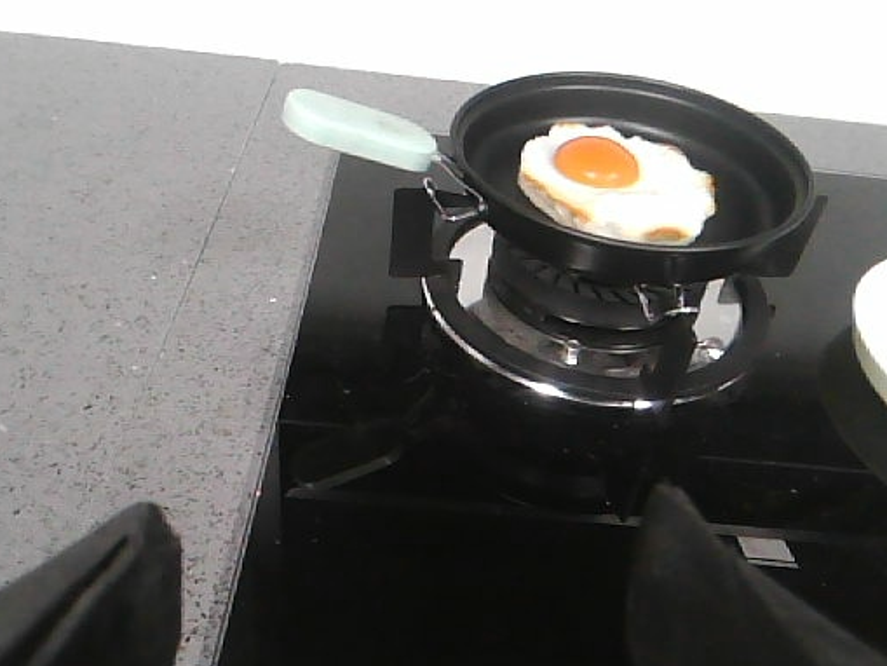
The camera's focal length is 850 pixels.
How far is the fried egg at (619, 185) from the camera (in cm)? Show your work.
True size ≈ 9.1 cm
Endpoints: (522, 156), (712, 214)
Size in the image = √((712 − 522)² + (214 − 156)²) = 199 px
Depth = focal length × true size ÷ size in the image = 850 × 9.1 ÷ 199 = 38.9 cm
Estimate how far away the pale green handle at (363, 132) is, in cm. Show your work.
True size ≈ 6.3 cm
Endpoints: (284, 108), (436, 154)
Size in the image = √((436 − 284)² + (154 − 108)²) = 159 px
Depth = focal length × true size ÷ size in the image = 850 × 6.3 ÷ 159 = 33.7 cm
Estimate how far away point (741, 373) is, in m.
0.405
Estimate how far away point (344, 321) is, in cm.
42.1
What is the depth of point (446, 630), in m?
0.299
